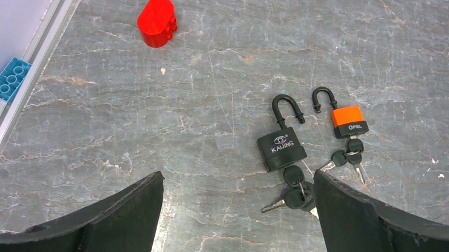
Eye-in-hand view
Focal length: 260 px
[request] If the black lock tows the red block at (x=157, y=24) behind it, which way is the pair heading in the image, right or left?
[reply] Right.
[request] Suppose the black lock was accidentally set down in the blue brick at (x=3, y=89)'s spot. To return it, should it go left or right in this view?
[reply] Right.
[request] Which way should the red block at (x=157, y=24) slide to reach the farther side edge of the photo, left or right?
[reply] Right.
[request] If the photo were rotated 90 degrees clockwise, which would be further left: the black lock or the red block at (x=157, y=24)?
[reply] The black lock.
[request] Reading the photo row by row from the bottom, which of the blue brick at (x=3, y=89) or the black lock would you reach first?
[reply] The black lock.
